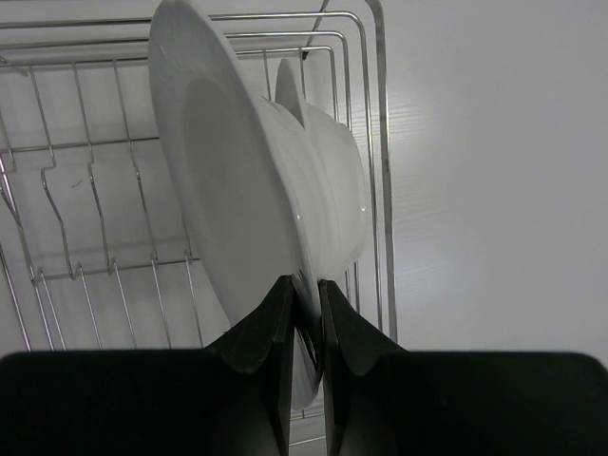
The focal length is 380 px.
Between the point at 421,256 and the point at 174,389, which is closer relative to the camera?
the point at 174,389

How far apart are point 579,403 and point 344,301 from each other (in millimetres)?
85

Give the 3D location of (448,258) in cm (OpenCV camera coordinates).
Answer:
(15.1, 2.9, 41.0)

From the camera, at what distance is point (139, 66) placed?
12.53 inches

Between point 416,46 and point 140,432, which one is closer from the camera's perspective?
point 140,432

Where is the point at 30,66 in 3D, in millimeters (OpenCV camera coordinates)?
(-228, -135, 301)

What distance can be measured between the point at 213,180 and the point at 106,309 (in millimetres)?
226

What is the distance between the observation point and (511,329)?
0.446 m

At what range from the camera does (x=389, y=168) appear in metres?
0.376

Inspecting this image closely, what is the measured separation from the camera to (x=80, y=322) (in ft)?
1.172

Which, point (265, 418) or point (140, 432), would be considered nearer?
point (140, 432)

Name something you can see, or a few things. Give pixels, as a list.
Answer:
- white plate [228, 180]

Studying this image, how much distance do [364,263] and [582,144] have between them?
278 millimetres

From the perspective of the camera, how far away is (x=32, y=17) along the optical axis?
29.8 centimetres

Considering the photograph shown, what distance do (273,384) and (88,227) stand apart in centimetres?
33.4

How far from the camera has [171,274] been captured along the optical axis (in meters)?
0.362

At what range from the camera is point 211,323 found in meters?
0.380

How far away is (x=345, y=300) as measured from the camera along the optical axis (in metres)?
0.117
